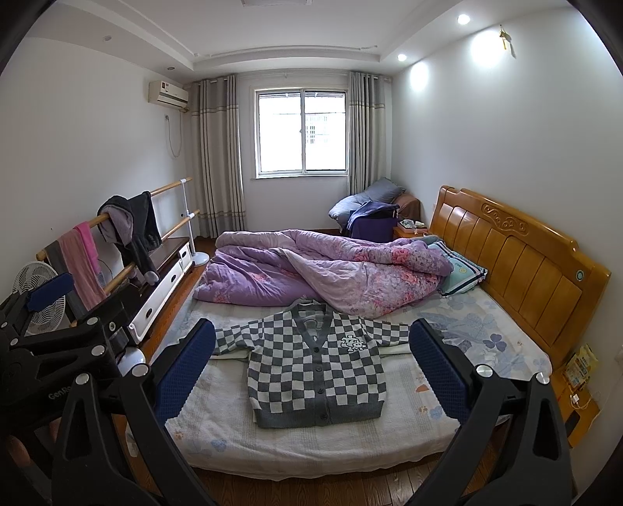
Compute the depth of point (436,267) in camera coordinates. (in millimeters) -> 1329 millimeters
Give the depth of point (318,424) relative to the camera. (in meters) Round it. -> 0.70 meters
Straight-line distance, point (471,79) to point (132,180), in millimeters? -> 3195 millimeters
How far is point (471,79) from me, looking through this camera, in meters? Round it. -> 1.25 meters
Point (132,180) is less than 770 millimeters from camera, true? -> no
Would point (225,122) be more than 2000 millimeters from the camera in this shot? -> yes
